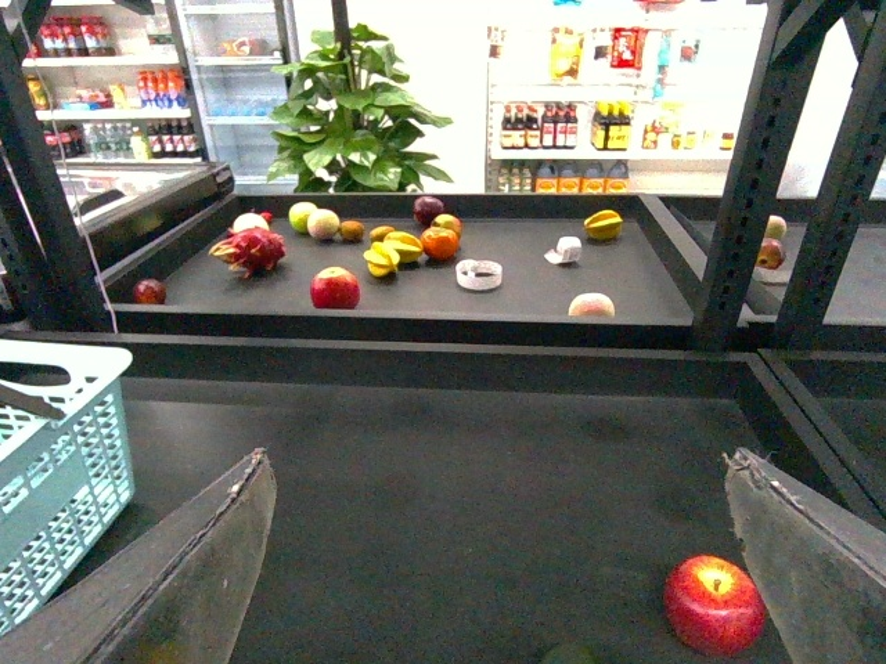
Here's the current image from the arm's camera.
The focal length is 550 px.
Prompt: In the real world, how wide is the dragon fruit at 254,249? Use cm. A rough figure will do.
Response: Roughly 9 cm.

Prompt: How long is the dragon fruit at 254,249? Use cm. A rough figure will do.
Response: I'd say 13 cm.

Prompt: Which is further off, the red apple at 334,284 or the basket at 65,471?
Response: The red apple is farther.

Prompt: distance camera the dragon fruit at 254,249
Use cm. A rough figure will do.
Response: About 119 cm from the camera.

